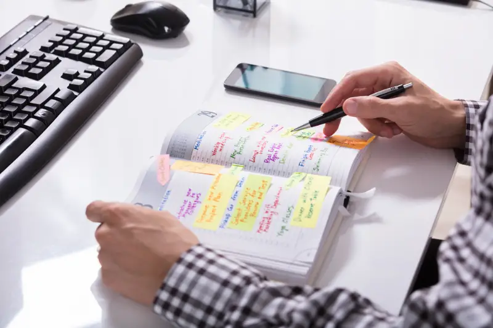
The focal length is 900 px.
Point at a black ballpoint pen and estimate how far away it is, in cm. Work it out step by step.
Position in the image: (341, 114)
Endpoints: (292, 131), (411, 83)
Size in the image = √((411 - 292)² + (131 - 83)²) = 128 px
Real size ≈ 13.5 cm
Depth = focal length · real size / size in the image = 900 · 13.5 / 128 = 94.9 cm
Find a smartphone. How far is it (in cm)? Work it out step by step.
Position in the image: (280, 84)
Endpoints: (228, 76), (329, 91)
Size in the image = √((329 - 228)² + (91 - 76)²) = 102 px
Real size ≈ 11.7 cm
Depth = focal length · real size / size in the image = 900 · 11.7 / 102 = 103.2 cm
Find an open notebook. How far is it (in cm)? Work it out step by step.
Position in the image: (256, 188)
Endpoints: (146, 168), (341, 205)
Size in the image = √((341 - 146)² + (205 - 168)²) = 198 px
Real size ≈ 18.9 cm
Depth = focal length · real size / size in the image = 900 · 18.9 / 198 = 85.9 cm
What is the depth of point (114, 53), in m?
1.06
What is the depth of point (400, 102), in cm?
93.5
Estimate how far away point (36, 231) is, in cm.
85.3
